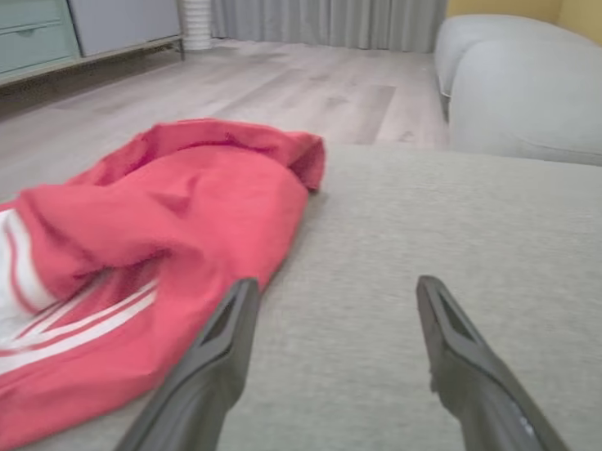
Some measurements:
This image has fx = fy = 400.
Q: The garment @ column 138, row 247 — depth? Measure in cm.
A: 19.8
Q: Work out how far the garment @ column 138, row 247 is from pixel column 92, row 220. Measure in cm.
A: 3.3
Q: Depth of pixel column 92, row 220 from the viewer? Measure in cm.
A: 21.0
Q: is the camera less than 86 centimeters away from pixel column 502, row 154
A: yes
Q: From the camera's point of view, which is nearer: pixel column 528, row 425 or pixel column 190, row 94?
A: pixel column 528, row 425
Q: From where this photo was taken, how far away is pixel column 421, row 136? Measure in cm.
A: 157.5
Q: hey which is further back, pixel column 568, row 43 or pixel column 20, row 226
A: pixel column 568, row 43
